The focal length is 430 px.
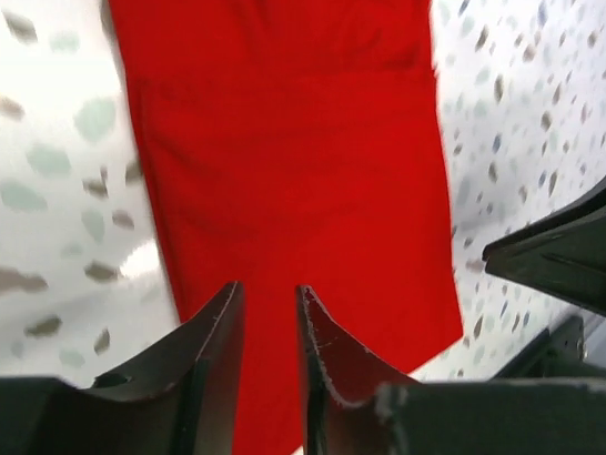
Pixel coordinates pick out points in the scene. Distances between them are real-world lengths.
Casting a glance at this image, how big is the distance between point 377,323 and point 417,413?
0.271 m

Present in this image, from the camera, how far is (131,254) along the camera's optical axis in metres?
0.193

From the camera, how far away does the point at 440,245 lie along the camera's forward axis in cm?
33.3

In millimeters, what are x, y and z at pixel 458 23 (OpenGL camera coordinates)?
(118, 154, -324)

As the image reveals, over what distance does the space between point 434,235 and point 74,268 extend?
244mm

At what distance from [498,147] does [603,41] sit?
25.5 cm

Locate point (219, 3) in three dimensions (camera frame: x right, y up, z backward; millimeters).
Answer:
(-39, 104, -196)

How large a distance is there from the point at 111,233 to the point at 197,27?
100mm

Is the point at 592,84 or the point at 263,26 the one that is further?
the point at 592,84

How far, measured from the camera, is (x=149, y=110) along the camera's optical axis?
18.6cm

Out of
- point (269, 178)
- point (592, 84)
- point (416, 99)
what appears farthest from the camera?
point (592, 84)

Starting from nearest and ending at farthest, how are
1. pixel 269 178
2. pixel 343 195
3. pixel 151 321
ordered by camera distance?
pixel 151 321
pixel 269 178
pixel 343 195

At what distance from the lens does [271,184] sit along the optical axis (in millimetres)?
227

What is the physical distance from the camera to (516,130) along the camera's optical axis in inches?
15.62

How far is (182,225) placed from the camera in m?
0.202

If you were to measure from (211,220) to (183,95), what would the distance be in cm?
5.9

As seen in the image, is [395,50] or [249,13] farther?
[395,50]

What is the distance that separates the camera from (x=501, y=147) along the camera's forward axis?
38.3 cm

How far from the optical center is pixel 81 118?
17.3cm

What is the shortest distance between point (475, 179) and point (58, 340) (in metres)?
0.321

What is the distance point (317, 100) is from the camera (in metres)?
0.239

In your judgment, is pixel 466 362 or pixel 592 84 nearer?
pixel 466 362

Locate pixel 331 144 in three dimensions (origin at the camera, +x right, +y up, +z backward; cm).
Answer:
(1.6, 4.8, -25.0)
